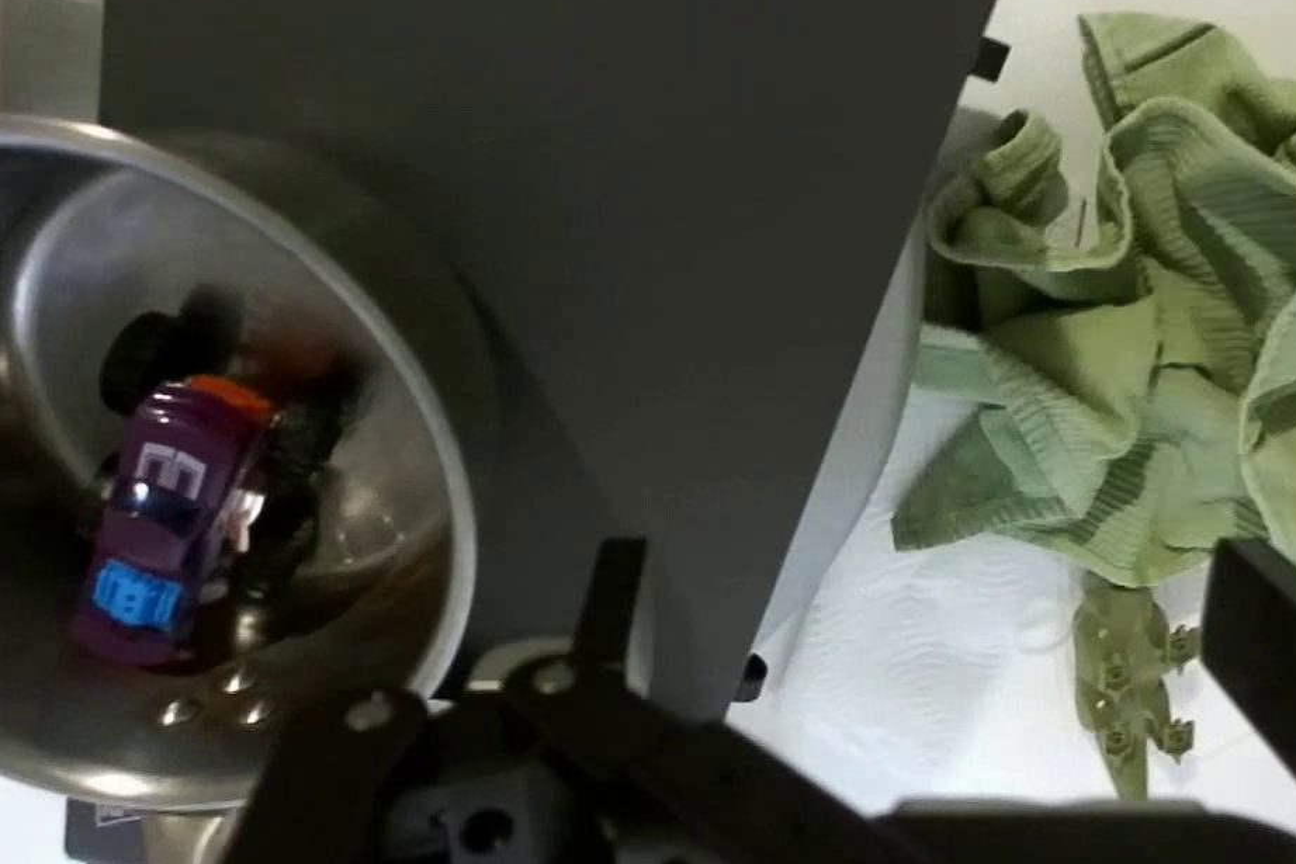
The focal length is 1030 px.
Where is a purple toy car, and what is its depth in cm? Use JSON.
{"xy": [184, 496], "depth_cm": 24.2}
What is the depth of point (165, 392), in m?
0.24
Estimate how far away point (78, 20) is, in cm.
25.2
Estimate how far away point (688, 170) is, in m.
0.26
